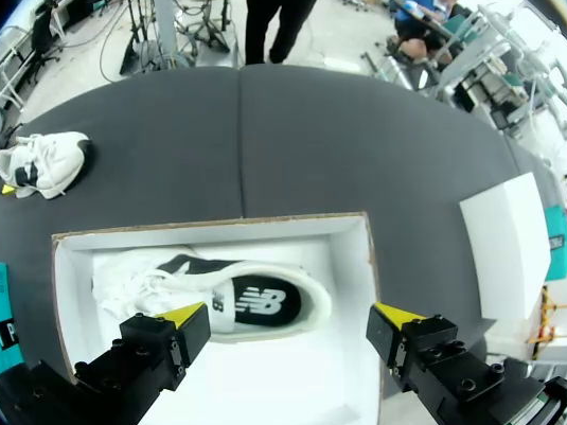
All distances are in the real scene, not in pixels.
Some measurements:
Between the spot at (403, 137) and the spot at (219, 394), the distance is 0.579 metres.
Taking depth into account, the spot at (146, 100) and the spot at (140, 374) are 0.455 metres apart.
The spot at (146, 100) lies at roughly 0.336 metres from the camera.
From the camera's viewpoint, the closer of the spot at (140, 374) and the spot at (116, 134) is the spot at (140, 374).
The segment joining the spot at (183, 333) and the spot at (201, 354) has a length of 0.229 metres.
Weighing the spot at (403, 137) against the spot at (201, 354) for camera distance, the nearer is the spot at (201, 354).
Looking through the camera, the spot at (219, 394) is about 0.226 metres away.
